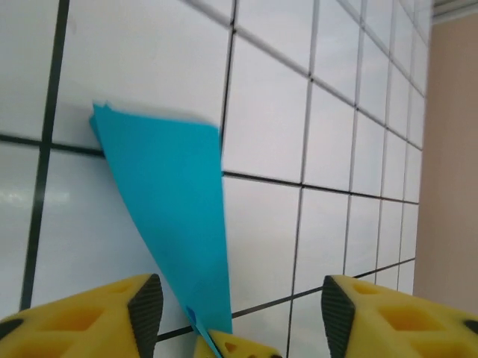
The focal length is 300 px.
Relative to the gripper, the layered teal paper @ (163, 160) is on the left.
The axial distance from the jaws to the layered teal paper is eight centimetres.
